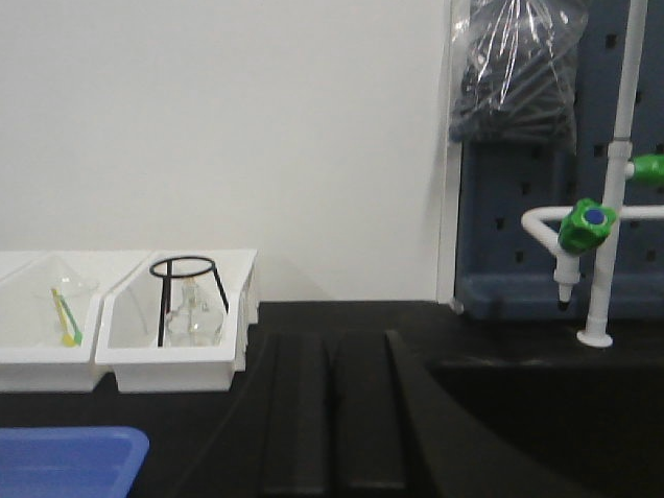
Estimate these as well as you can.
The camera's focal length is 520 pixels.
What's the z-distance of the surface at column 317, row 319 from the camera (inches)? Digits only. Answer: 31.5
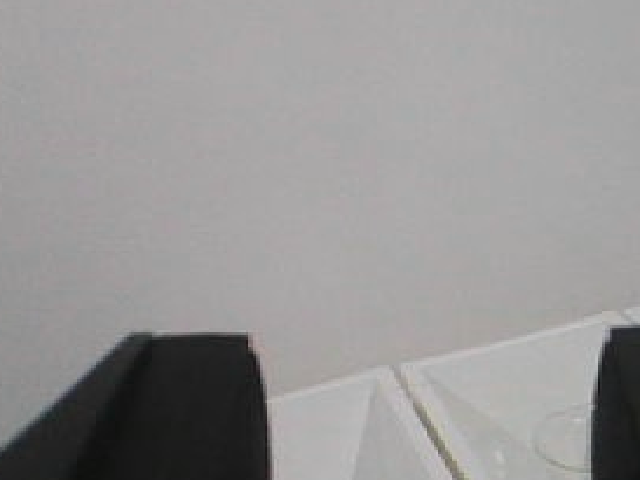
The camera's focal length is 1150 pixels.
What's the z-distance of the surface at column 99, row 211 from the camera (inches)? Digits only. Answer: 29.7
